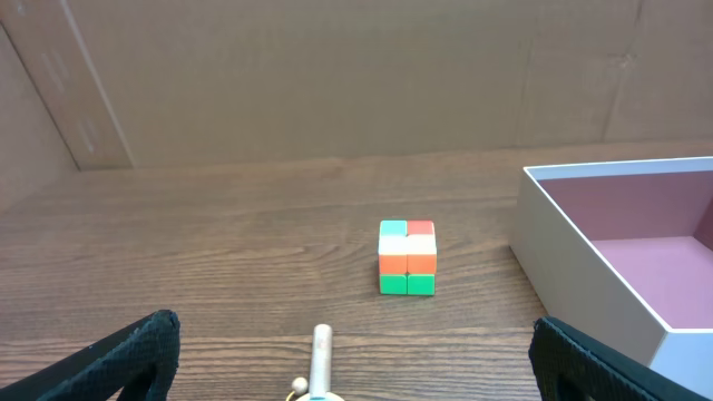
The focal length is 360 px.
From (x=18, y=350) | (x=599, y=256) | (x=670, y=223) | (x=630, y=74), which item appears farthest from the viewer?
(x=630, y=74)

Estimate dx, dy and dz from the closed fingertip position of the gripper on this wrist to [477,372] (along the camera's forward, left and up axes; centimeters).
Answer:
(16.4, -8.7, -9.0)

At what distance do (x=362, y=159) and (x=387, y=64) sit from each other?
15.4 centimetres

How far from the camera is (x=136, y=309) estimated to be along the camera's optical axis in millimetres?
339

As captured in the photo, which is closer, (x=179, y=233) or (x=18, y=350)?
(x=18, y=350)

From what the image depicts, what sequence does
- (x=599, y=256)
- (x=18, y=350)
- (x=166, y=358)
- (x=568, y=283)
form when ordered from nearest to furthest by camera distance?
(x=166, y=358) → (x=599, y=256) → (x=568, y=283) → (x=18, y=350)

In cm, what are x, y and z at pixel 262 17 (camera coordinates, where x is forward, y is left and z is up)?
(50.1, 13.4, 25.7)

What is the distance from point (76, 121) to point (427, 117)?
1.879 ft

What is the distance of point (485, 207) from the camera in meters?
0.449

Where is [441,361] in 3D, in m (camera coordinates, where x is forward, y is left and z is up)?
(0.269, -0.062, -0.119)

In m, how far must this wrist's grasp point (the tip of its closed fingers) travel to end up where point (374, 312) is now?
0.230

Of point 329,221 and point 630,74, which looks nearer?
point 329,221

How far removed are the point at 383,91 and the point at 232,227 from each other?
0.298 m

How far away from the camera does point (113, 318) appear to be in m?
0.331

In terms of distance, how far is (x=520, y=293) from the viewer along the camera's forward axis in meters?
0.322

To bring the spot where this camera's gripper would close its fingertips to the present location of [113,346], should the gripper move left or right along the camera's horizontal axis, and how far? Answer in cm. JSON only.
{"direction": "left", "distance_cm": 4.8}

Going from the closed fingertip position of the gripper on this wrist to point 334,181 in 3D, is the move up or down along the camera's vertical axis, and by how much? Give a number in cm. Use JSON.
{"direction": "up", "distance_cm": 6.4}

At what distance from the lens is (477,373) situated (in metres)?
0.258

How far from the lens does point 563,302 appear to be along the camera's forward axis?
11.12 inches

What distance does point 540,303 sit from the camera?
1.025 feet

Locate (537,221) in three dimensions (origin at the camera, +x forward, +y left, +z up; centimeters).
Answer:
(31.4, -15.6, -1.7)

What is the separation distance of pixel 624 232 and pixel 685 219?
61 mm

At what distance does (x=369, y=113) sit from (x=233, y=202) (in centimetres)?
24.6

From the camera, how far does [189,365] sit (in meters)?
0.281

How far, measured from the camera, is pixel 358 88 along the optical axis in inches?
21.67

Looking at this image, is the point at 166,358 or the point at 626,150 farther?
the point at 626,150

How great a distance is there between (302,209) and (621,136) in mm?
528
